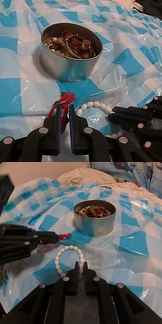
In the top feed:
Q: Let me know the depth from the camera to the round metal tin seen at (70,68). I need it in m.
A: 0.153
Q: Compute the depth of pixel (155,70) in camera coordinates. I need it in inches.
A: 9.3
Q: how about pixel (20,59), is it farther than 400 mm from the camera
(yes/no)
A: No
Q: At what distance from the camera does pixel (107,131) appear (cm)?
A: 14.9
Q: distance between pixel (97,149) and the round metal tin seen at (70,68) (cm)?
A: 11.1
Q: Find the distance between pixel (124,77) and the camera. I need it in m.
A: 0.181
